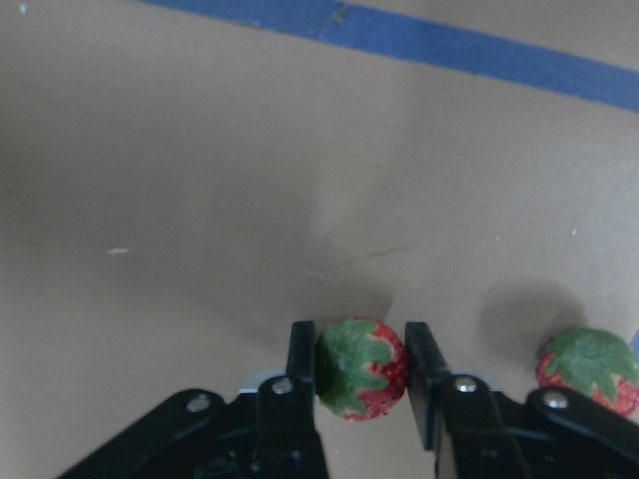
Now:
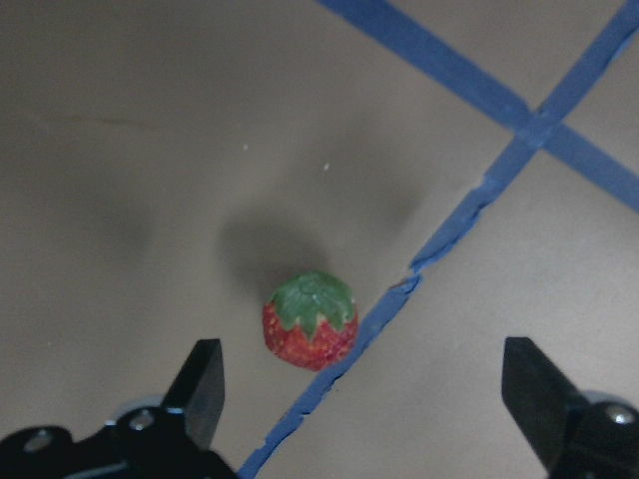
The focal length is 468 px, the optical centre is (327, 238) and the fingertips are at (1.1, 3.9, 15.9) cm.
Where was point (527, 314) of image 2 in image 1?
out of view
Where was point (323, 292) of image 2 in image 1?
[608, 352]
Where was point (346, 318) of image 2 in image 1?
[638, 370]
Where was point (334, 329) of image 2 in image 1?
[631, 384]
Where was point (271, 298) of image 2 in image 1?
[553, 368]
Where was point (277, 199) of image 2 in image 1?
[531, 273]
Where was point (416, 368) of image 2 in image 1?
out of view
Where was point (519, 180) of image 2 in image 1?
out of view
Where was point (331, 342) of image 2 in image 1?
[631, 397]
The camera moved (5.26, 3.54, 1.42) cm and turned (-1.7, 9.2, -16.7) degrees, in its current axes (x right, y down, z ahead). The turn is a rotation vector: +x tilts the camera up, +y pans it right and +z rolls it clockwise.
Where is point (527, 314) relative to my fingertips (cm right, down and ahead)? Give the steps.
Same point in image 1: out of view, so can't triangulate
Depth by eye ~ 18.4 cm
Right of the camera = (x - centre x) * depth / focal length = (527 - 327) * 18.4 / 468 = 7.9 cm
Down from the camera = (y - centre y) * depth / focal length = (314 - 238) * 18.4 / 468 = 3.0 cm
Offset = (right, down, depth) - fingertips = (7.9, 3.0, 18.4) - (1.1, 3.9, 15.9) = (6.8, -0.9, 2.5) cm
Between the fingers? no
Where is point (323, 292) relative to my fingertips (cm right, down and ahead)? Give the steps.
Same point in image 1: (608, 352)
Lens distortion: small
Without the rotation = (608, 352) rotated by (1.7, -9.2, 16.7) degrees = (475, 389)
Shift in x = 475 - 323 = 152 px
Pixels from centre = 475 - 327 = 148 px
Depth = (focal length * move right - pixels from centre * move ahead) / shift = (468 * 5.26 - 148 * 1.42) / 152 = (2461.68 - 210.16) / 152 = 2251.52 / 152 = 14.8 cm
Right of the camera = (x - centre x) * depth / focal length = (323 - 327) * 14.8 / 468 = -0.1 cm
Down from the camera = (y - centre y) * depth / focal length = (292 - 238) * 14.8 / 468 = 1.7 cm
Offset = (right, down, depth) - fingertips = (-0.1, 1.7, 14.8) - (1.1, 3.9, 15.9) = (-1.2, -2.2, -1.1) cm
Between the fingers? no
